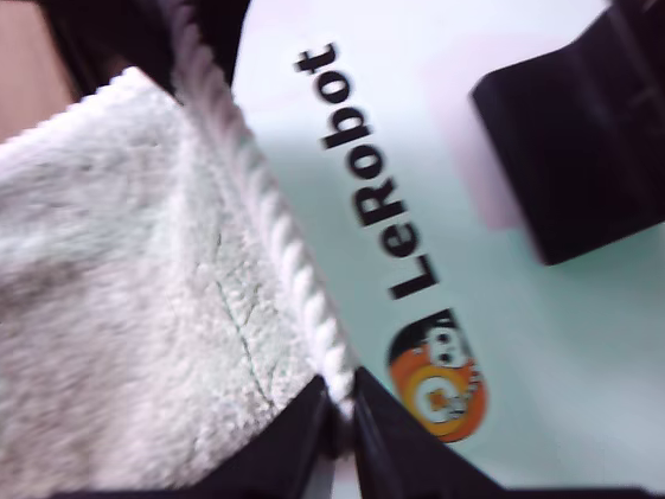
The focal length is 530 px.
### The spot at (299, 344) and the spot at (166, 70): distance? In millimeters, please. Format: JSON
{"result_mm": 89}

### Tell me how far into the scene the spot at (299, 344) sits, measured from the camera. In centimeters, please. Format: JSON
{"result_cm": 17.1}

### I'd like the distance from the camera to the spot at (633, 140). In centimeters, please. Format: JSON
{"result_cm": 21.1}

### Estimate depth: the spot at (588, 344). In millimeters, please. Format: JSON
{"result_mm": 222}

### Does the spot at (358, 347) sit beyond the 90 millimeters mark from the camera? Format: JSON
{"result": true}

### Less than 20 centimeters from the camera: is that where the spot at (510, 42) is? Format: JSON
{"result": false}

